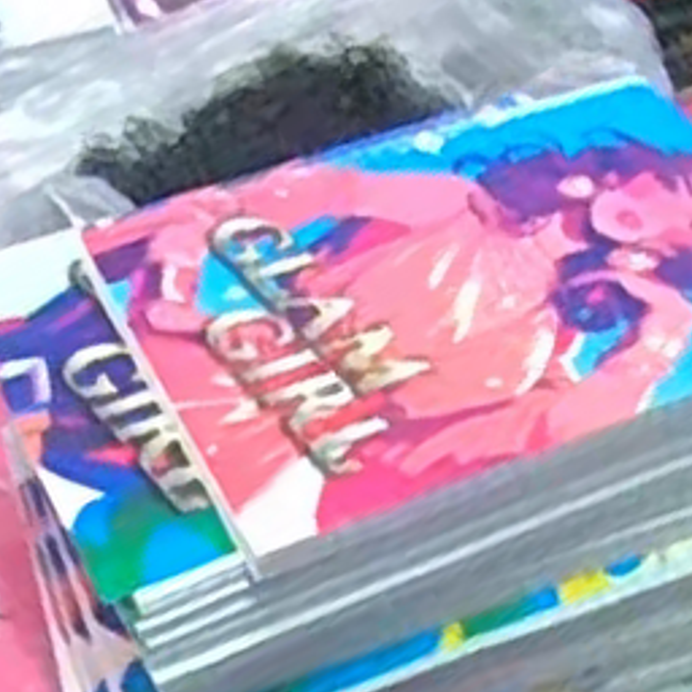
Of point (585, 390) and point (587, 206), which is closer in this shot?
point (585, 390)

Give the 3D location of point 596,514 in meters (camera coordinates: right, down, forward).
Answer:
(0.067, 0.045, 0.433)

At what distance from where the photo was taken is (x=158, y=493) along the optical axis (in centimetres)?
40.6

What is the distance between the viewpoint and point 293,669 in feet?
1.368

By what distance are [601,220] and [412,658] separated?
14.1cm

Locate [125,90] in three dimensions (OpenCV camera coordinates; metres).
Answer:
(-0.097, -0.113, 0.703)

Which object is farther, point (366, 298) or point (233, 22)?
point (233, 22)

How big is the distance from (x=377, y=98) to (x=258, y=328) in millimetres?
275

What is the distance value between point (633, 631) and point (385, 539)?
101 millimetres

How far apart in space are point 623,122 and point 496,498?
0.166 m

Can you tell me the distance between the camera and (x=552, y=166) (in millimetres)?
502

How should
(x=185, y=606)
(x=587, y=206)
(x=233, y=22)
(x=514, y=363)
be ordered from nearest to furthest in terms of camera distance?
(x=185, y=606)
(x=514, y=363)
(x=587, y=206)
(x=233, y=22)

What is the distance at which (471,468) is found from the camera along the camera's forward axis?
0.400 metres

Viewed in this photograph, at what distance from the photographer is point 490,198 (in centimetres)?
49.0

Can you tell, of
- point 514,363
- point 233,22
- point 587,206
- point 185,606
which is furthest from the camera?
point 233,22

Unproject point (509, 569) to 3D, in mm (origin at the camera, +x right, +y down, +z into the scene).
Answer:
(45, 60, 439)

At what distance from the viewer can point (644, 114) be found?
1.714ft

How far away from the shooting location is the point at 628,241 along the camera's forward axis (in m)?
0.473

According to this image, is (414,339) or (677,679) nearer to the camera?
(414,339)

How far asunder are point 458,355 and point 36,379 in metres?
0.116

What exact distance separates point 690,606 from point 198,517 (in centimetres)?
15.5

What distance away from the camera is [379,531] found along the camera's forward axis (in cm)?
39.4

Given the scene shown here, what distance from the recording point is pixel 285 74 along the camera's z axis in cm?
70.5
